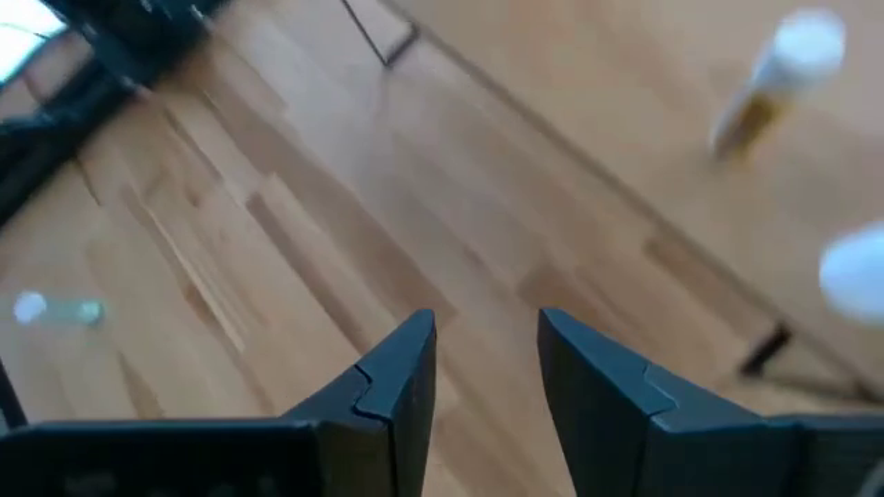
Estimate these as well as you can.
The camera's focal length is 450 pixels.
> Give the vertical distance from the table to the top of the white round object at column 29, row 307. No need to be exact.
Its top is 6 centimetres up.
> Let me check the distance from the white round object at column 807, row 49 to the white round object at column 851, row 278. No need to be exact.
9 centimetres
